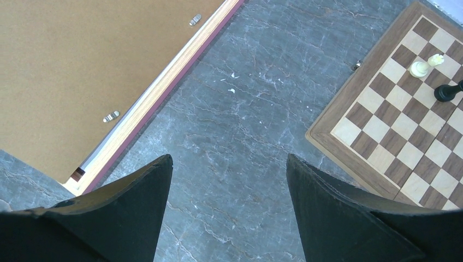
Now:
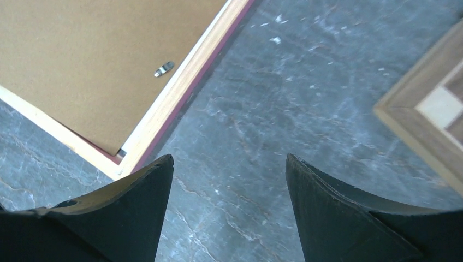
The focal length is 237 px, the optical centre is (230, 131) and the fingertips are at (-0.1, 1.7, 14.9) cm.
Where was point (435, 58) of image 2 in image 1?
[340, 98]
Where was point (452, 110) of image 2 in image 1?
[353, 133]
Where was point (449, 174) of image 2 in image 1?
[359, 178]
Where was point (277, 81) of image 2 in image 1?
[235, 119]
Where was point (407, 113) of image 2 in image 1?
[325, 137]
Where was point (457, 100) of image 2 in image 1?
[355, 126]
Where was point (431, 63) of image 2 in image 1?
[337, 102]
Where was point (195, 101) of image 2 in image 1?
[175, 138]
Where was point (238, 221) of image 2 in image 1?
[213, 228]
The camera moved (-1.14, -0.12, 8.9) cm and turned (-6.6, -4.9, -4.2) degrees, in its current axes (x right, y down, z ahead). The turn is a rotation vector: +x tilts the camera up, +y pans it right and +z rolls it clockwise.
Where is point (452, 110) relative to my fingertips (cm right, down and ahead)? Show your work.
In image 1: (353, 133)
Lens distortion: small
Without the rotation = (353, 133) rotated by (6.6, 4.9, 4.2) degrees = (381, 115)
Disparity in x = 381 - 452 = -71 px
Pixels from centre = 381 - 230 = 151 px
Depth = (focal length · move right - pixels from centre · move ahead) / disparity = (237 · (-1.14) - 151 · 8.9) / (-71) = (-270.18 - 1343.9) / (-71) = -1614.08 / (-71) = 22.7 cm
Right of the camera ≈ 21.6 cm
Down from the camera ≈ -2.1 cm
Offset = (right, down, depth) - fingertips = (21.6, -2.1, 22.7) - (-0.1, 1.7, 14.9) = (21.7, -3.8, 7.8) cm
Is that point where the fingertips would close? no
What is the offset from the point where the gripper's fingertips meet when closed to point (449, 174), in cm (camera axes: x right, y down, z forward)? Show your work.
In image 1: (359, 178)
Lens distortion: small
Without the rotation = (359, 178) rotated by (6.6, 4.9, 4.2) degrees = (381, 162)
Disparity in x = 381 - 449 = -68 px
Pixels from centre = 381 - 230 = 151 px
Depth = (focal length · move right - pixels from centre · move ahead) / disparity = (237 · (-1.14) - 151 · 8.9) / (-68) = (-270.18 - 1343.9) / (-68) = -1614.08 / (-68) = 23.7 cm
Right of the camera ≈ 22.2 cm
Down from the camera ≈ 4.4 cm
Offset = (right, down, depth) - fingertips = (22.2, 4.4, 23.7) - (-0.1, 1.7, 14.9) = (22.3, 2.7, 8.8) cm
Is that point where the fingertips would close? no
